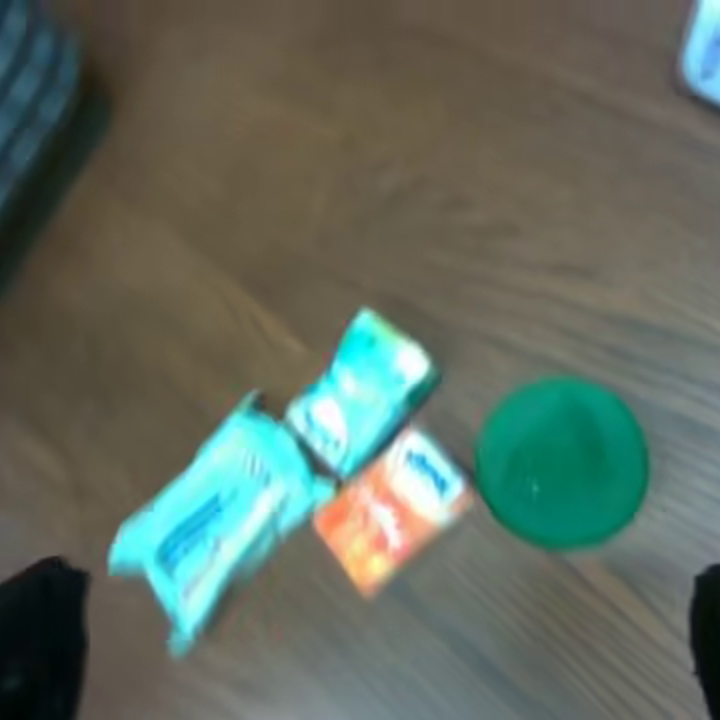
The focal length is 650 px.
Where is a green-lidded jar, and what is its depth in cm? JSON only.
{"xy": [563, 465], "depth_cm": 24.6}
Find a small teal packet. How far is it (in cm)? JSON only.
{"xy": [365, 373], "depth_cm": 33.7}
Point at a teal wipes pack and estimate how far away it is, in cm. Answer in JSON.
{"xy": [211, 527], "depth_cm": 35.1}
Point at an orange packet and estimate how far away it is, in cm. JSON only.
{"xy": [397, 515], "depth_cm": 31.4}
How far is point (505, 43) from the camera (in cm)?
39.7
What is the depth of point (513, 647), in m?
0.312
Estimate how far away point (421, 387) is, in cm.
34.1
